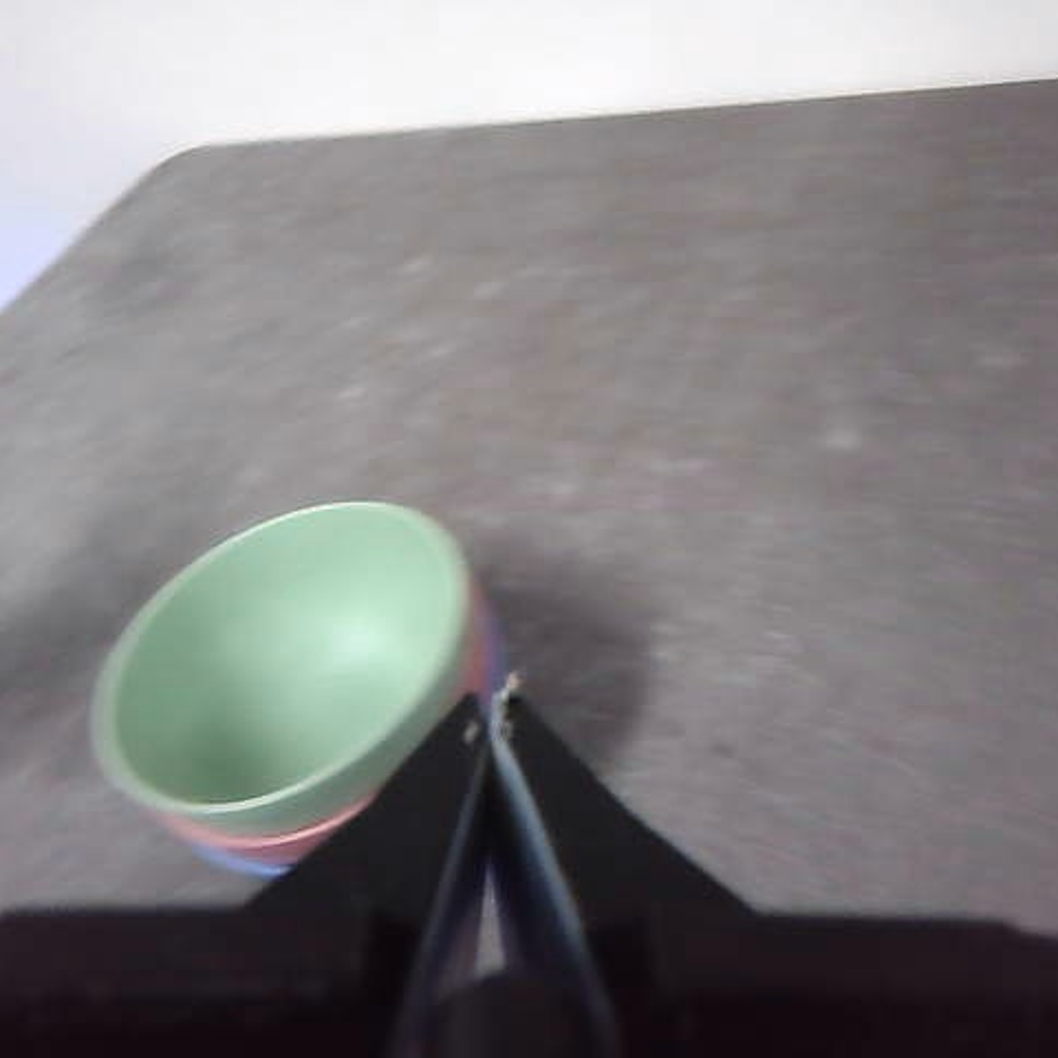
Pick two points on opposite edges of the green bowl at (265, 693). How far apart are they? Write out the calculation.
Real span ≈ 14.5 cm
Edge pixels: (151, 806), (434, 522)
Span in pixels = √((434 − 151)² + (806 − 522)²) = 401 px
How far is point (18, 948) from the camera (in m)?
0.06
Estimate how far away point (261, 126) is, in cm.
99.9
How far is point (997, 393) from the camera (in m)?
0.49
